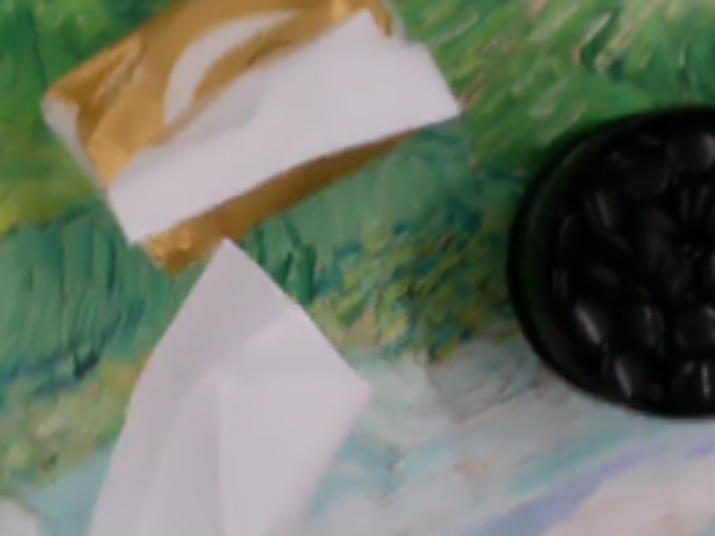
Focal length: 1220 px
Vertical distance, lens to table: 53.2 centimetres.
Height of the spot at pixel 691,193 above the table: 4.3 centimetres.
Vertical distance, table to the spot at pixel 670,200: 4.2 centimetres.
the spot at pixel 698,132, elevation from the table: 4.0 centimetres.
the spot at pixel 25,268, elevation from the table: 0.0 centimetres.
